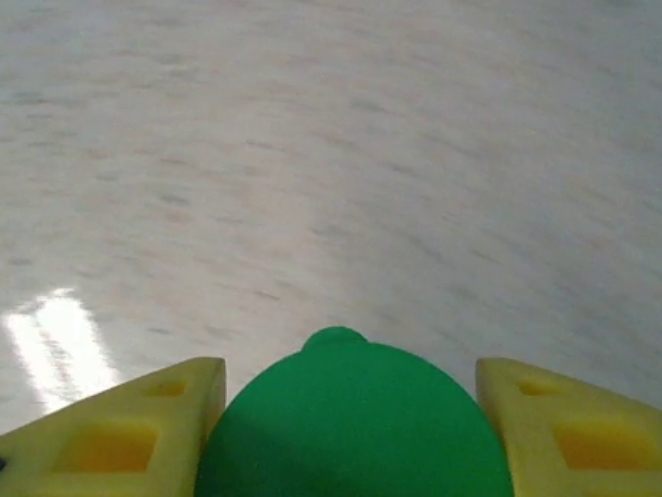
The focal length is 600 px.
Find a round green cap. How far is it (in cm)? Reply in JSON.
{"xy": [354, 437], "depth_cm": 7.4}
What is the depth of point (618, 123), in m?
0.214
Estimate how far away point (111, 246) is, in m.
0.204
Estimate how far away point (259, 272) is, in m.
0.202
